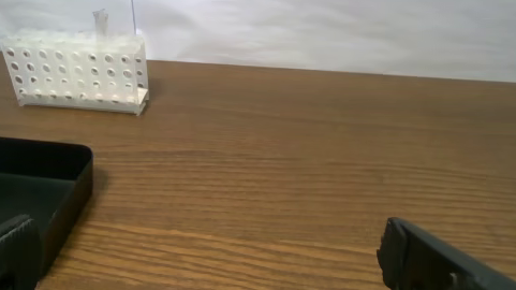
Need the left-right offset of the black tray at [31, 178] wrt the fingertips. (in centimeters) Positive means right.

-18.9

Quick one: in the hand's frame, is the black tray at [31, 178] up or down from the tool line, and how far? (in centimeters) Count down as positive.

14.2

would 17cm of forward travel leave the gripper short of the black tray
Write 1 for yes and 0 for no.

1

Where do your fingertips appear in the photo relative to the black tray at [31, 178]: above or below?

below

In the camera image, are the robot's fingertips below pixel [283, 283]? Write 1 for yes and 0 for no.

0

